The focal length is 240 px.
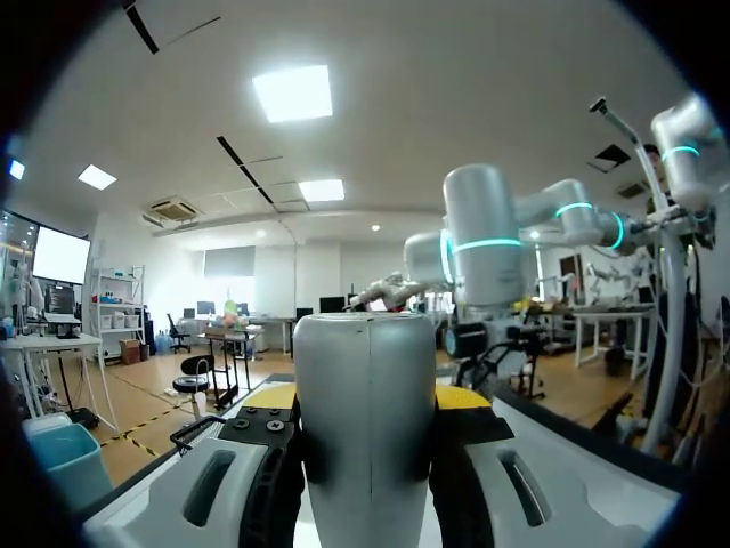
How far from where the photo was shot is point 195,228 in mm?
3662

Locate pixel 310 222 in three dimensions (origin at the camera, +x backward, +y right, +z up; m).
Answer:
(-4.219, -1.088, 1.100)

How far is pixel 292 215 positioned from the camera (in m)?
3.912

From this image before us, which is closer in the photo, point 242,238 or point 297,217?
point 297,217

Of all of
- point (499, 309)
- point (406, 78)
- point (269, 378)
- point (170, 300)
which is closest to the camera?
point (499, 309)

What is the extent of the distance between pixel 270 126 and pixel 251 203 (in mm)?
1905

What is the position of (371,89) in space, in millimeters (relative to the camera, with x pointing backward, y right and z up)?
(-1477, 6, 1539)

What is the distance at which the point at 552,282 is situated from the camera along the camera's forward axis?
13.261 ft

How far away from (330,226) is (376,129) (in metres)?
2.675

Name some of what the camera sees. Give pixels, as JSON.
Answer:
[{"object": "probe", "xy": [365, 424]}]

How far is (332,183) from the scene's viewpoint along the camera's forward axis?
3.020 meters

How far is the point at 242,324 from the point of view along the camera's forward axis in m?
2.125

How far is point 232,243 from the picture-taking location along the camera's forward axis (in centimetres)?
473.7

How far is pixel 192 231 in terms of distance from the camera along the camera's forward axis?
372.3 cm

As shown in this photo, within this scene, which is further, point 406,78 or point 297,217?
point 297,217

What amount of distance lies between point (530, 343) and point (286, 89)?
124.25 inches

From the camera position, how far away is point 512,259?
0.259 meters

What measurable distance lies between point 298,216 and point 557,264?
5.367 metres
